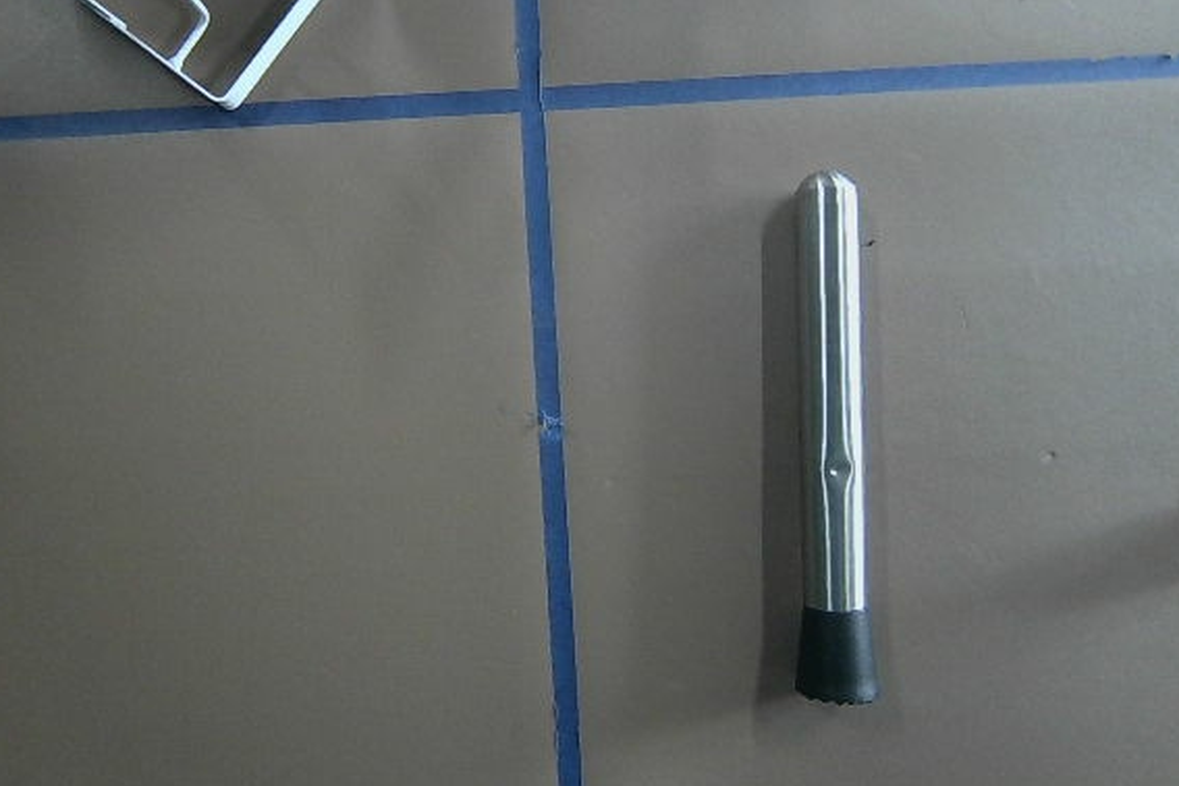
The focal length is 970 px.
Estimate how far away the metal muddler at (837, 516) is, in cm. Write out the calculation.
Real size ≈ 20.7 cm
Edge pixels: (837, 173), (837, 702)
Size in the image = 702 − 173 = 529 px
Distance from the camera = focal length × real size / size in the image = 970 × 20.7 / 529 = 38.0 cm
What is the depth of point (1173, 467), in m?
0.400
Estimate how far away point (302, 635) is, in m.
0.394
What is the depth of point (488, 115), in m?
0.397
